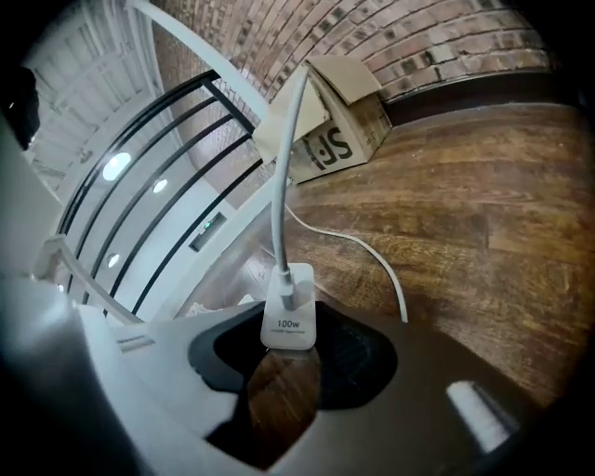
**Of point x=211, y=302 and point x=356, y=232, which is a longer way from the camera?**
It would be point x=211, y=302.

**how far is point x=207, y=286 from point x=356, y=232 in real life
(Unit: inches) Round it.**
Roughly 23 inches in a straight line.

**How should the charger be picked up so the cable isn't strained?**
Grip its body, not the cable.

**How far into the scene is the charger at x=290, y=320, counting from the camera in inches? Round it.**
Approximately 3 inches.

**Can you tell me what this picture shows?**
A wide-angle view from a gripper shows a white charger with a cable plugged into it, with a wooden floor, an open cardboard box, a brick wall and dark railings beyond.

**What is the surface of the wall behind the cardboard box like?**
It has rows of reddish-brown bricks separated by mortar lines.

